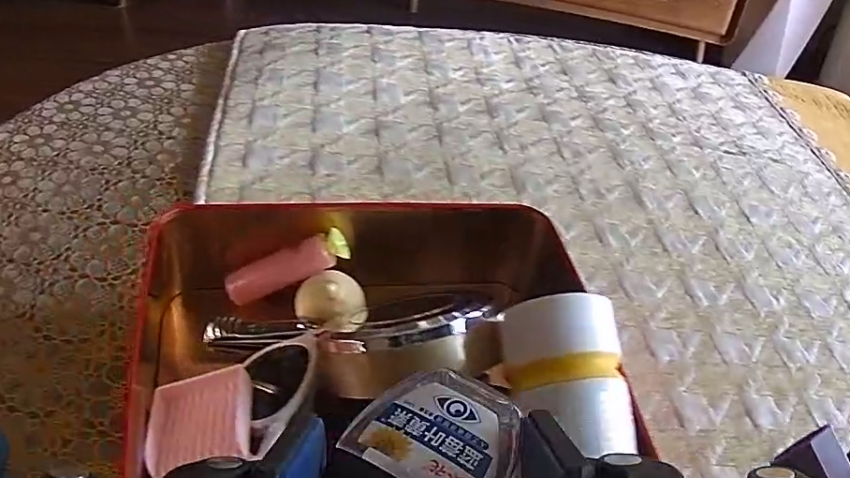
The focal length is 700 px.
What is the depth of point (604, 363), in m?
0.242
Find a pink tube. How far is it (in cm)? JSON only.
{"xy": [291, 264], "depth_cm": 32.0}
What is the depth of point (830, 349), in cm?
37.9
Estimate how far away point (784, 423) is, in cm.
33.2
